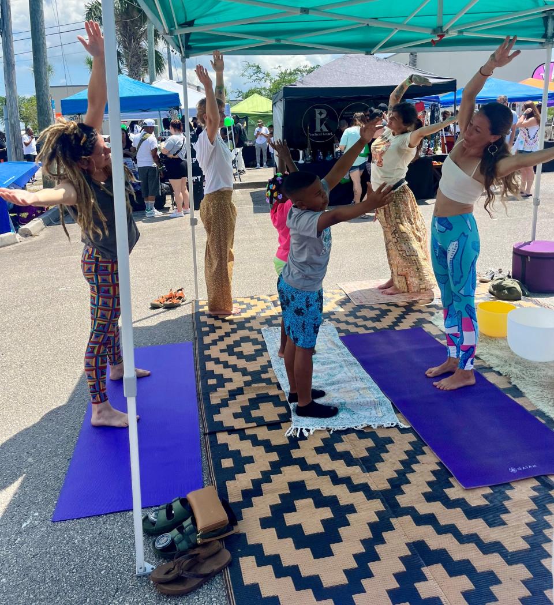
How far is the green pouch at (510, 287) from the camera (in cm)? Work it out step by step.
Edges: (489, 288), (527, 291)
Real size ≈ 35.2 cm
Apparent size = sqrt((527 - 489)^2 + (291 - 288)^2) = 38 px
Focal length ≈ 530 px
Depth = focal length * real size / apparent size = 530 * 35.2 / 38 = 490.9 cm
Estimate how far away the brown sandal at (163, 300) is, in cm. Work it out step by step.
Edges: (150, 308), (173, 292)
Real size ≈ 28.4 cm
Apparent size = sqrt((173 - 150)^2 + (308 - 292)^2) = 28 px
Depth = focal length * real size / apparent size = 530 * 28.4 / 28 = 537.6 cm
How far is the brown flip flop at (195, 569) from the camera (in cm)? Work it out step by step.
Edges: (155, 588), (230, 554)
Real size ≈ 31.3 cm
Apparent size = sqrt((230 - 155)^2 + (588 - 554)^2) = 82 px
Depth = focal length * real size / apparent size = 530 * 31.3 / 82 = 202.3 cm
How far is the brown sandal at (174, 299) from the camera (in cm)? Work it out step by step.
Edges: (164, 297), (185, 297)
Real size ≈ 21.3 cm
Apparent size = 185 - 164 = 21 px
Depth = focal length * real size / apparent size = 530 * 21.3 / 21 = 537.6 cm
